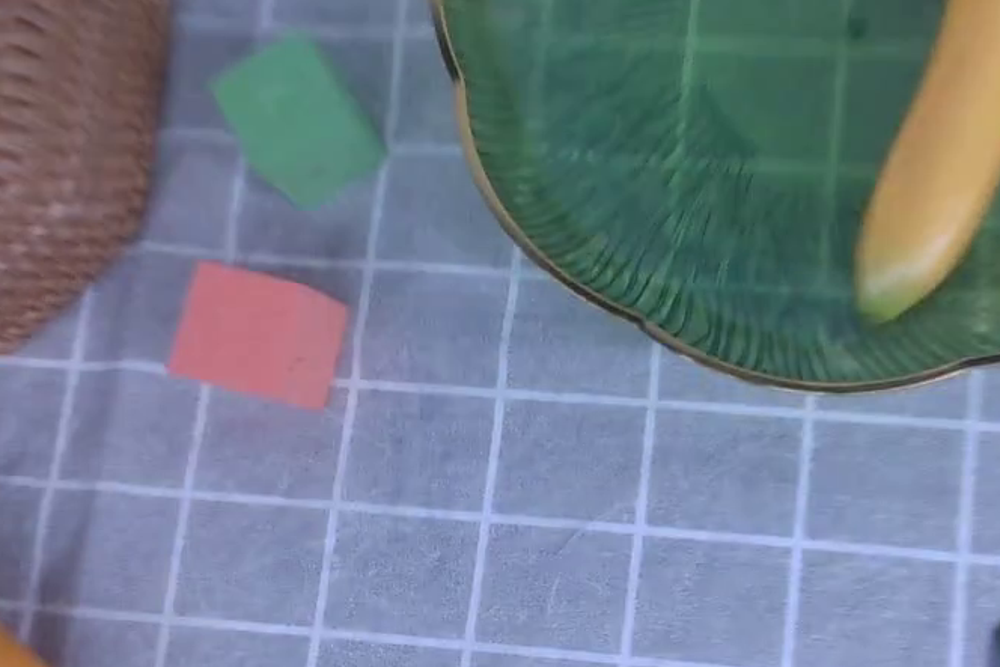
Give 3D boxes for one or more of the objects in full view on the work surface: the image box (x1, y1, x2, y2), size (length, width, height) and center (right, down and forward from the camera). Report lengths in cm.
red block: [169, 262, 348, 410]; [4.0, 3.6, 3.7]; [-7.1, 0.4, 43.8] cm
green block: [211, 38, 386, 209]; [4.2, 3.7, 3.4]; [-6.0, -6.6, 45.4] cm

